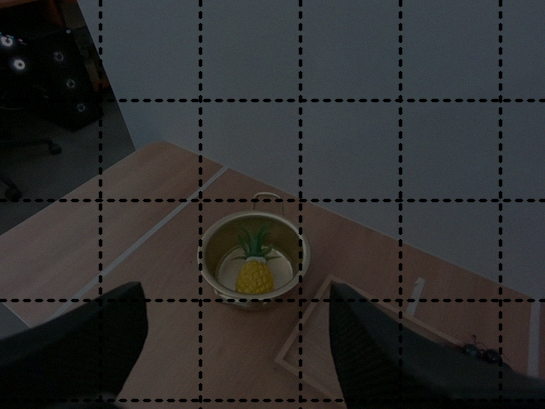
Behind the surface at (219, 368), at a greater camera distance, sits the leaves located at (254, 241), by 0.091m.
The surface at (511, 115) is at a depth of 0.385m.
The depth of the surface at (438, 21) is 0.363m.
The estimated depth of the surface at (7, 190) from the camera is 1.751m.
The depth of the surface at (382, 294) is 0.523m.
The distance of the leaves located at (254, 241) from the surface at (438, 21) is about 0.378m.
